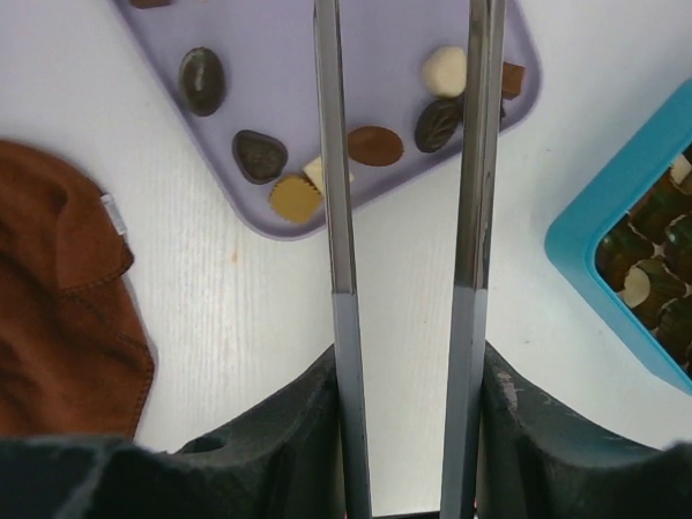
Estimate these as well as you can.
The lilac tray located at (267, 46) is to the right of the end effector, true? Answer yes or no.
No.
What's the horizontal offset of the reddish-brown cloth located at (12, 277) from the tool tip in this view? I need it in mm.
Left 227 millimeters.
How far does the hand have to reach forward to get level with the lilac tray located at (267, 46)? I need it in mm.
216 millimeters.
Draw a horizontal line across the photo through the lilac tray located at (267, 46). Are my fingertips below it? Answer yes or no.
Yes.
